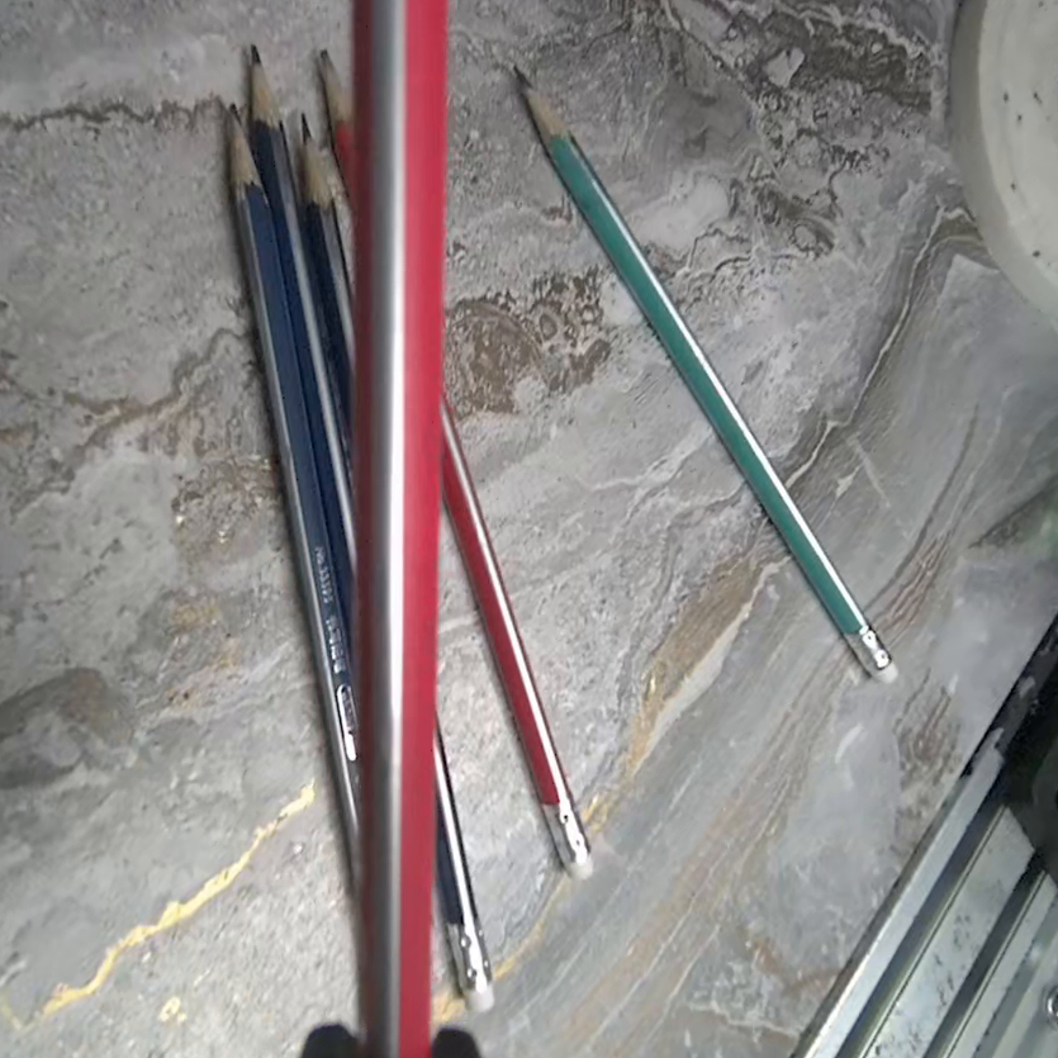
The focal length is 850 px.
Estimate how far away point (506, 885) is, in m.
0.200
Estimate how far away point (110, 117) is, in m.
0.169
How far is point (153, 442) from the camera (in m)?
0.171
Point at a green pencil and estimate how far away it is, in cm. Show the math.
Pixel: (561, 147)
Edge pixels: (518, 80), (885, 678)
Apparent size = √((885 − 518)² + (678 − 80)²) = 702 px
Real size ≈ 18.1 cm
Depth = focal length × real size / apparent size = 850 × 18.1 / 702 = 21.9 cm
